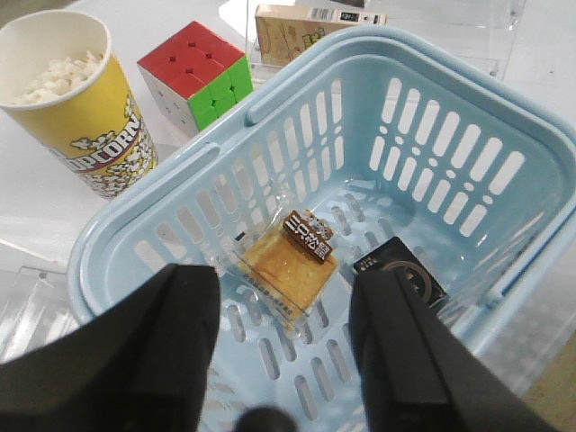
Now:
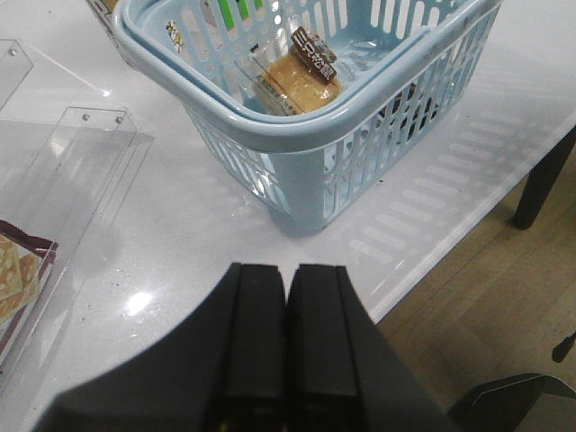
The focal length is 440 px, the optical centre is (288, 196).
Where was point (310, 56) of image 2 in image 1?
[304, 237]
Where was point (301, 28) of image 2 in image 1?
[294, 212]
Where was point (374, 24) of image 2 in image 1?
[374, 168]
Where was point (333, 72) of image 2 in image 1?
[329, 249]
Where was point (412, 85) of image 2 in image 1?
hidden
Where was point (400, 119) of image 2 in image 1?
hidden
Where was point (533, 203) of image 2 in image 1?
hidden
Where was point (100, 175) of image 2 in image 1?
hidden
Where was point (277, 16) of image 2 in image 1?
[267, 187]
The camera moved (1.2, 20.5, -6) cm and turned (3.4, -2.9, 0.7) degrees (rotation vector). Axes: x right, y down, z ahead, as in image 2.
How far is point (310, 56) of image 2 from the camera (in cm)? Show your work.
In image 1: (304, 237)
Lens distortion: small
Without the rotation = (304, 237) rotated by (-3.4, 2.9, -0.7) degrees = (327, 263)
Parallax in y = 263 - 56 = 207 px
Pixels from centre = 263 - 196 = 67 px
Depth = (focal length × move down - pixels from centre × move ahead) / parallax = (440 × 20.5 - 67 × (-6)) / 207 = (9020 - (-402)) / 207 = 9422 / 207 = 45.5 cm
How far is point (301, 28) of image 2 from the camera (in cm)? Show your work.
In image 1: (294, 212)
Lens distortion: small
Without the rotation = (294, 212) rotated by (-3.4, 2.9, -0.7) degrees = (317, 238)
Parallax in y = 238 - 28 = 210 px
Pixels from centre = 238 - 196 = 42 px
Depth = (focal length × move down - pixels from centre × move ahead) / parallax = (440 × 20.5 - 42 × (-6)) / 210 = (9020 - (-252)) / 210 = 9272 / 210 = 44.2 cm
